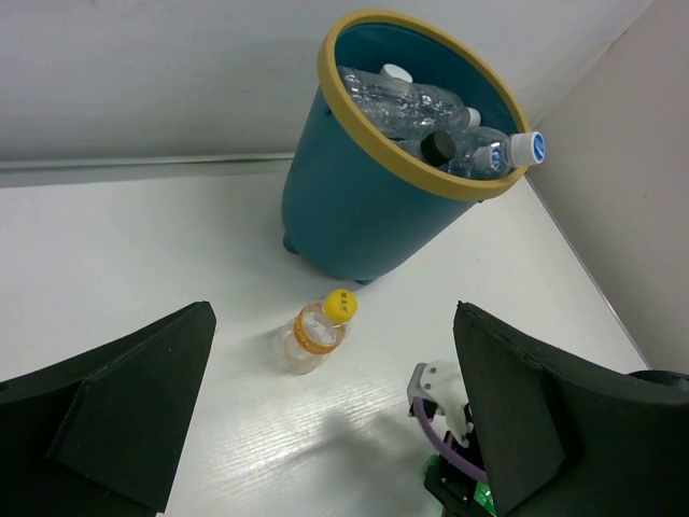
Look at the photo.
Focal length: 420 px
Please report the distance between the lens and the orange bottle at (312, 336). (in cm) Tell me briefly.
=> About 45.3 centimetres from the camera.
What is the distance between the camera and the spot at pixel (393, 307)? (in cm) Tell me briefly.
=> Around 62.4 centimetres.
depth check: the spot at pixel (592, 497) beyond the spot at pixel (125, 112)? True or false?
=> False.
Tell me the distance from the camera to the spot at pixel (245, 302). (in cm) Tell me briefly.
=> Somewhere near 53.7 centimetres.
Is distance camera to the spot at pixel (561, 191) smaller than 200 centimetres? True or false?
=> True.
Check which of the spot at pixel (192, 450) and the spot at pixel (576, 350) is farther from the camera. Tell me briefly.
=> Farther: the spot at pixel (576, 350)
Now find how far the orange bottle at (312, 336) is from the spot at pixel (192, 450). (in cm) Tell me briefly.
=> Looks like 17.0 centimetres.
